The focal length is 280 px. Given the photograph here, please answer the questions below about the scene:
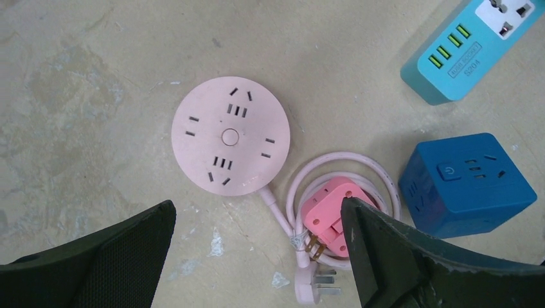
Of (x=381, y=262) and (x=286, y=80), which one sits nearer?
(x=381, y=262)

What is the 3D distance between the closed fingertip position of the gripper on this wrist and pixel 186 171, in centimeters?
10.9

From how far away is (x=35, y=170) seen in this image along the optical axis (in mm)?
267

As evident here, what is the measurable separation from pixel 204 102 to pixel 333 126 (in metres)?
0.12

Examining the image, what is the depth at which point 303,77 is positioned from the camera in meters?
0.25

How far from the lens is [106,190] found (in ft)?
0.87

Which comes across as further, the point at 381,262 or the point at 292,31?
the point at 292,31

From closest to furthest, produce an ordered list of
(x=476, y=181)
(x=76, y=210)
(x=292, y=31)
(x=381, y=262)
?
(x=381, y=262) → (x=476, y=181) → (x=292, y=31) → (x=76, y=210)

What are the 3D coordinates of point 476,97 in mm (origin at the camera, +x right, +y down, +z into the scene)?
(182, -54, 249)

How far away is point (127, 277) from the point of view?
3.73 inches

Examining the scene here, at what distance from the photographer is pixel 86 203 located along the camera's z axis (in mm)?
268

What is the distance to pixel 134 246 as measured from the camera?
10.0 centimetres

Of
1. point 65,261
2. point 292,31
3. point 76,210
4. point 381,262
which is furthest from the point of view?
point 76,210

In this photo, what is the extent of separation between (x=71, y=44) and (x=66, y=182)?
0.13 m

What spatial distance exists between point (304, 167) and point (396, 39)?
0.14 meters

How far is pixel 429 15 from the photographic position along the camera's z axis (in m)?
0.24

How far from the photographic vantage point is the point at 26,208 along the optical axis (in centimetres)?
27.0

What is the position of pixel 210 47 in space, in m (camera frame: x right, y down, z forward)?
(-0.061, -0.100, 0.252)

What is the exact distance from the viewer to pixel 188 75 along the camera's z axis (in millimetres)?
255

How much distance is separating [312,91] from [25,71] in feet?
0.89

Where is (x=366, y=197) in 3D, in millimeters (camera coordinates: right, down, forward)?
(76, 35, 234)

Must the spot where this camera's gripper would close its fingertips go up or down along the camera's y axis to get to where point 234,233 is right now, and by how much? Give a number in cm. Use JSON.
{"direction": "down", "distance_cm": 5.0}

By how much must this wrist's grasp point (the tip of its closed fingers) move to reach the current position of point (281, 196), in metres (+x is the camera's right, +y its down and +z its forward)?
(0.012, 0.013, 0.114)

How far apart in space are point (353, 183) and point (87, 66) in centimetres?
26.6

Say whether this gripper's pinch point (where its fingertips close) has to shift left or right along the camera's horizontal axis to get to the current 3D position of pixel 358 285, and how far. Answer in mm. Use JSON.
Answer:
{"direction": "right", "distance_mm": 44}

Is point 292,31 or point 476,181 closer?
point 476,181

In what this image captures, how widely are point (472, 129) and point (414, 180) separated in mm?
88
